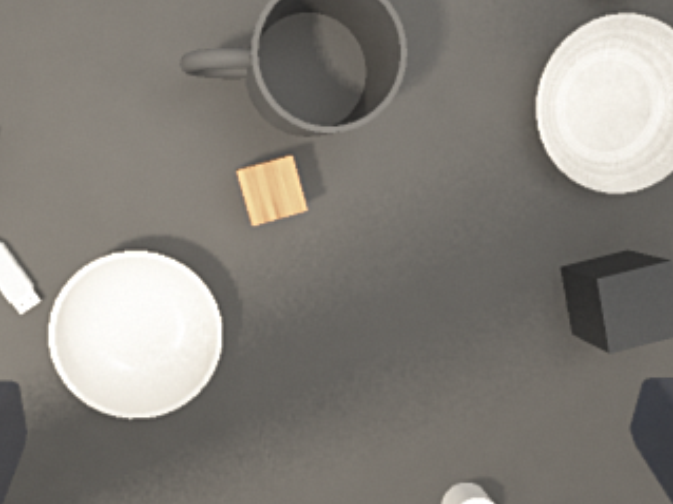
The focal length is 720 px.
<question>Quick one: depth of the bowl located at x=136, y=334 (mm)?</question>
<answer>around 442 mm</answer>
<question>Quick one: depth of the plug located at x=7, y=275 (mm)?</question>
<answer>around 421 mm</answer>
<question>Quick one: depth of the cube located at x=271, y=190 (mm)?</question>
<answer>around 415 mm</answer>
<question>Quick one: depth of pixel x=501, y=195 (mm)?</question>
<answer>around 472 mm</answer>
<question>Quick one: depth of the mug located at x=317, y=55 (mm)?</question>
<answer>around 437 mm</answer>
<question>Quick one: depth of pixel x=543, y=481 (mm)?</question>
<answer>around 504 mm</answer>
